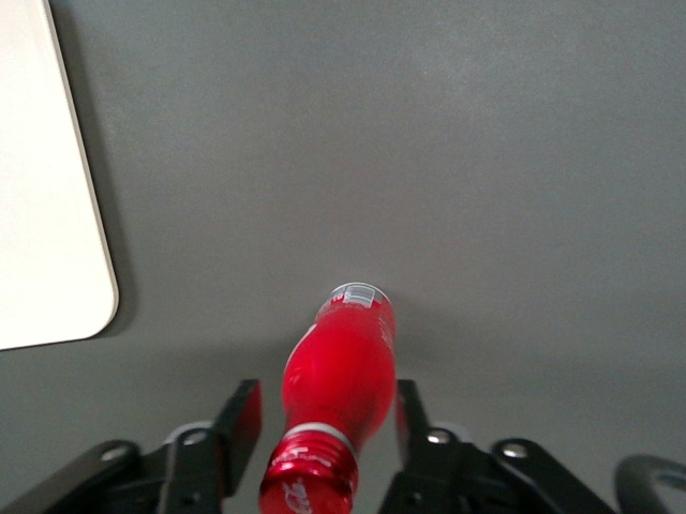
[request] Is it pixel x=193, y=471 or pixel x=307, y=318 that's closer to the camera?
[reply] Pixel x=193, y=471.
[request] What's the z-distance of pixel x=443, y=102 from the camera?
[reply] Around 27.3 cm.
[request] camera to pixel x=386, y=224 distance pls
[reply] Around 28.8 cm.
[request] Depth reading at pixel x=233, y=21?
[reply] Around 27.7 cm.
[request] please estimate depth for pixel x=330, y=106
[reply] Around 27.9 cm.
